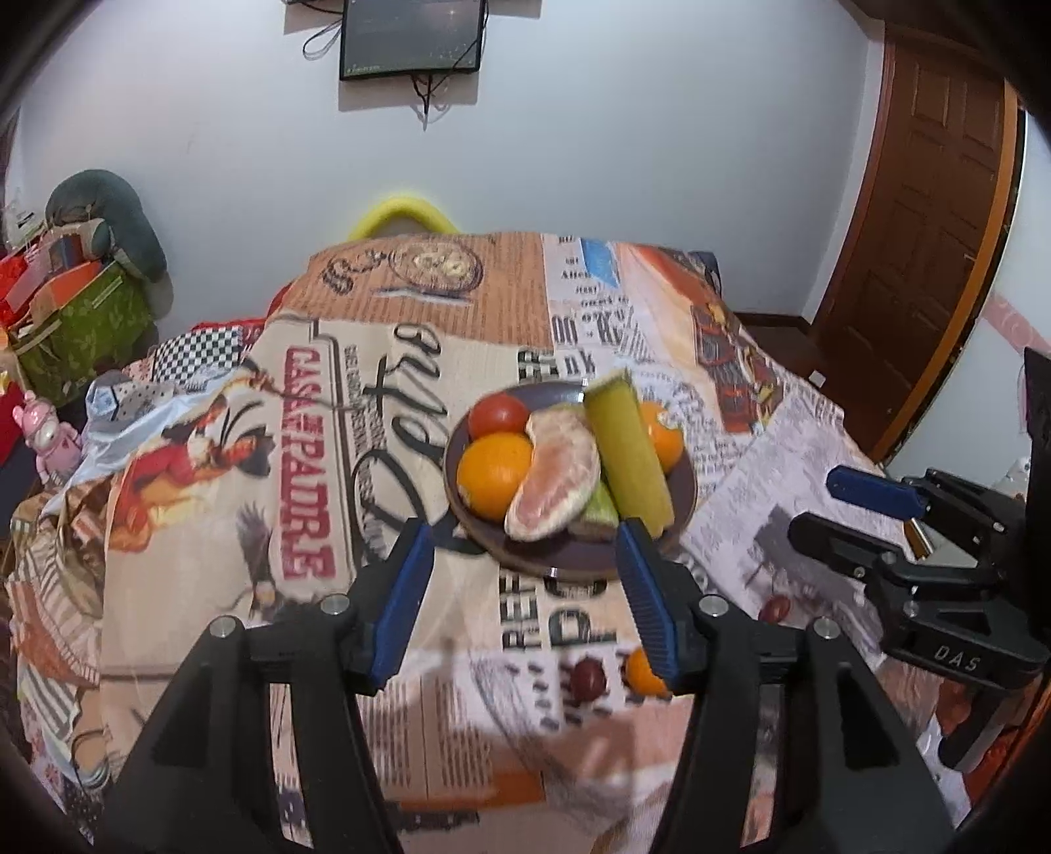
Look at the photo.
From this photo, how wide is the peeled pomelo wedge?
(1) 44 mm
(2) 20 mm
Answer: (1)
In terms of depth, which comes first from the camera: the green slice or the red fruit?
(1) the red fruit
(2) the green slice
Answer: (1)
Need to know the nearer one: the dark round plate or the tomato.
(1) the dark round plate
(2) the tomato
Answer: (1)
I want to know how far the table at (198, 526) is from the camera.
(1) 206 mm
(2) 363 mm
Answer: (1)
